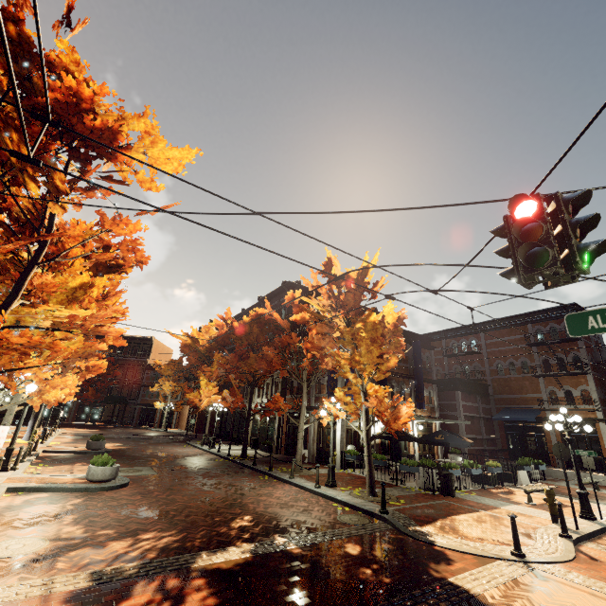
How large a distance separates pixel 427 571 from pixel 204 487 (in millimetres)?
8901

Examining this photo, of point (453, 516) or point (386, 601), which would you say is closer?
point (386, 601)

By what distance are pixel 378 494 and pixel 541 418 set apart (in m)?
19.8

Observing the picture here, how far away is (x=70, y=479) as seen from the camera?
11352 mm

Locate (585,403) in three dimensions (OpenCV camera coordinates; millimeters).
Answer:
(20682, 7379, 22172)

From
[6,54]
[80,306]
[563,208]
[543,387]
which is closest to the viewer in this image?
[6,54]

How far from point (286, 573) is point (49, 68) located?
11.8m

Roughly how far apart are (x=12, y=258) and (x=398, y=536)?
1596cm

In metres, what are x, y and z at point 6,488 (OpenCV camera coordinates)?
(-9.40, 5.86, 9.59)

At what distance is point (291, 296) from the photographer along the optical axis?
18.0 metres

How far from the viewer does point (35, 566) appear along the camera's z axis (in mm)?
5445

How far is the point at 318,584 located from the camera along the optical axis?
5.46 m

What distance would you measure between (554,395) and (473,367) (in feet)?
21.0

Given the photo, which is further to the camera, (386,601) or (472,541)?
(472,541)

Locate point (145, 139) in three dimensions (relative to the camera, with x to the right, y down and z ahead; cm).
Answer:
(-425, -441, 817)

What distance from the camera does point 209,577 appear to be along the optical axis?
5.46 m

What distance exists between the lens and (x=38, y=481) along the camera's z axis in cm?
1078

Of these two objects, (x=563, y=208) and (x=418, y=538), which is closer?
(x=563, y=208)

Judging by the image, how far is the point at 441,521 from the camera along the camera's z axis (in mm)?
9383

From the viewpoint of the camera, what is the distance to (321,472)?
16.6 metres

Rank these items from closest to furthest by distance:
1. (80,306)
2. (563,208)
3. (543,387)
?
(563,208), (80,306), (543,387)

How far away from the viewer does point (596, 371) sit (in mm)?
23359

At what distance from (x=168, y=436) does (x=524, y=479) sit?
32.3 meters
